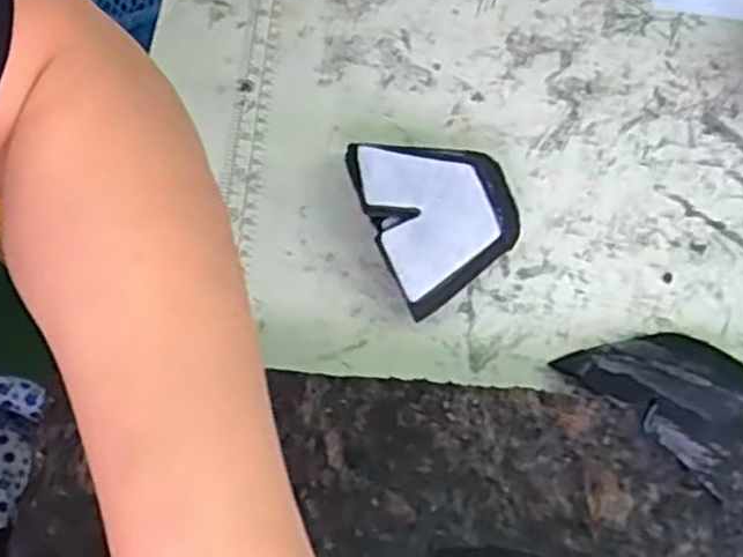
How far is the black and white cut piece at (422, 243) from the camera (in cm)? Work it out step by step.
Edges: (352, 143), (426, 318)
Actual size ~ 9.8 cm
Size in pixels = sqrt((426 - 352)**2 + (318 - 143)**2) = 190 px
Focal length ~ 830 px
Distance = focal length * actual size / size in pixels = 830 * 9.8 / 190 = 42.8 cm
